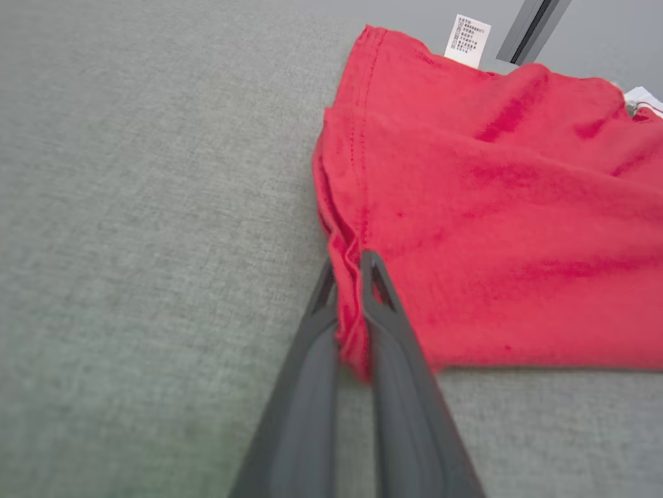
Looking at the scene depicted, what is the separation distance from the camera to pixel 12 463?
0.081m

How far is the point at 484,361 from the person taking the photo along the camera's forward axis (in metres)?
0.105

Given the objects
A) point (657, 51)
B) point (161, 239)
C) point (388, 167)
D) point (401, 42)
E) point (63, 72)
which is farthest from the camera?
point (657, 51)

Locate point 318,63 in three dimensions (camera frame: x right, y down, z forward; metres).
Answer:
(-0.008, -0.117, 0.210)

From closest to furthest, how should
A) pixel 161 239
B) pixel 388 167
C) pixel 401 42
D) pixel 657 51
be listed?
1. pixel 161 239
2. pixel 388 167
3. pixel 401 42
4. pixel 657 51

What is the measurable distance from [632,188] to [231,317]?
18.8 cm

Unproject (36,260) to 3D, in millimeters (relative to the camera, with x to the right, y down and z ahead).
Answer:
(-89, 3, 108)

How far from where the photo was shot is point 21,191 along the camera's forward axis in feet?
0.399

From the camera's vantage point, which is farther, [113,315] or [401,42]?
[401,42]

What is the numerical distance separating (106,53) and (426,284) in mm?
203

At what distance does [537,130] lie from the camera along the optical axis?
0.613 feet

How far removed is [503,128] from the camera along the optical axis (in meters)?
0.182

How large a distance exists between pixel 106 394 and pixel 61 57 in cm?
17.8

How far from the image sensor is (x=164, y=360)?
97 mm

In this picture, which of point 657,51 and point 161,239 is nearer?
point 161,239

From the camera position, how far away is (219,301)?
10.8 cm

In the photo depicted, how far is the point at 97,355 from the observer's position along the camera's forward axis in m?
0.096

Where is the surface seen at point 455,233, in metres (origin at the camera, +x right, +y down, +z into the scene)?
(0.050, -0.006, 0.133)

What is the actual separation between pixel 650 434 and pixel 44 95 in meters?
0.272

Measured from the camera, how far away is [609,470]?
0.304 ft

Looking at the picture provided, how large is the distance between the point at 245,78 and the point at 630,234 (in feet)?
0.675

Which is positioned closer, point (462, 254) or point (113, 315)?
point (113, 315)

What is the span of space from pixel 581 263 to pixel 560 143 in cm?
8.8
